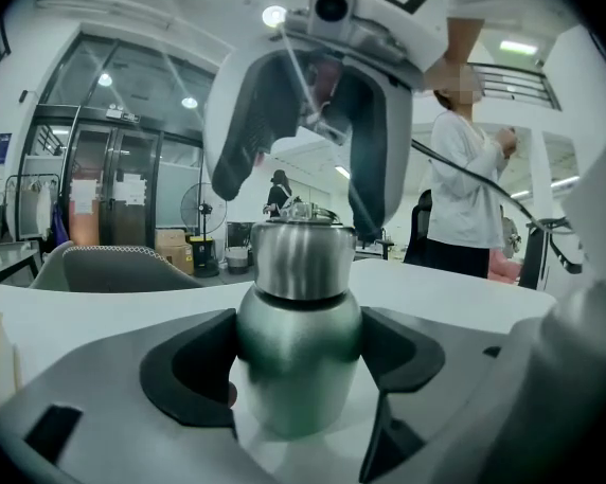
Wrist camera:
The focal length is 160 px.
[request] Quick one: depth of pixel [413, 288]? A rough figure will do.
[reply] roughly 0.32 metres
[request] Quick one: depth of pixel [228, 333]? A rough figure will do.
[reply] roughly 0.08 metres
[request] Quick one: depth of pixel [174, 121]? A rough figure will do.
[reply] roughly 2.01 metres
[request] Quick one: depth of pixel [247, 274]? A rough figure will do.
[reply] roughly 2.40 metres
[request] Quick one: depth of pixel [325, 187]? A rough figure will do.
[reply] roughly 4.27 metres
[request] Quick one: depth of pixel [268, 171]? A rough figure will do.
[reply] roughly 3.60 metres
